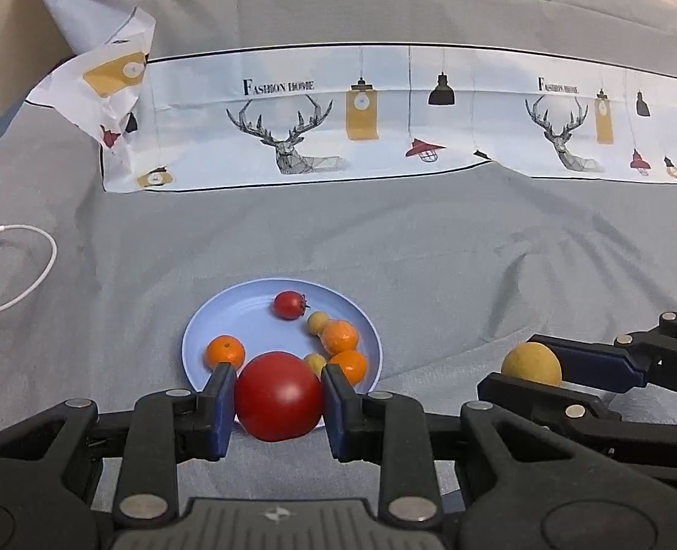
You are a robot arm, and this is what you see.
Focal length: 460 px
more remote of the small red tomato seen at 290,304 and the large red tomato seen at 279,396: The small red tomato
range to the printed pillow seen at 417,110: 0.831 metres
less depth (the light blue plate seen at 232,310 vs the spot at 491,171): The light blue plate seen at 232,310
the spot at 601,84 camera depth: 0.876 metres
nearer to lens (the spot at 25,147 / the spot at 193,549): The spot at 193,549
camera depth of the spot at 64,423: 0.080 metres
distance from camera to the spot at 101,98: 0.605 metres
3D dist the small red tomato seen at 290,304 to the large red tomato seen at 279,396: 0.353 metres
